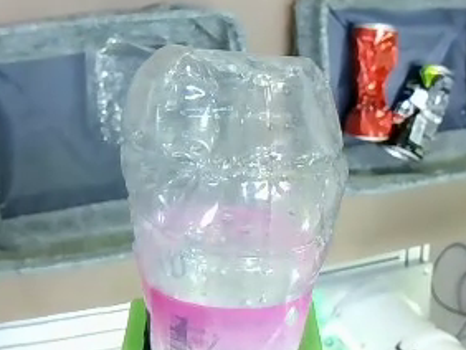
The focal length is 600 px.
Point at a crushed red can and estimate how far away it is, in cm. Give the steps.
Pixel: (369, 121)
Edges: (368, 139), (376, 24)
Size in pixels = sqrt((376 - 368)^2 + (139 - 24)^2) = 115 px
Physical size ≈ 12.6 cm
Distance = focal length * physical size / size in pixels = 600 * 12.6 / 115 = 65.7 cm
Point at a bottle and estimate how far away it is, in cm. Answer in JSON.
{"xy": [233, 165], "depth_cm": 10.1}
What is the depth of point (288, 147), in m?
0.103
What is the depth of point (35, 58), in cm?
55.9
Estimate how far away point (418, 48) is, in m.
0.671
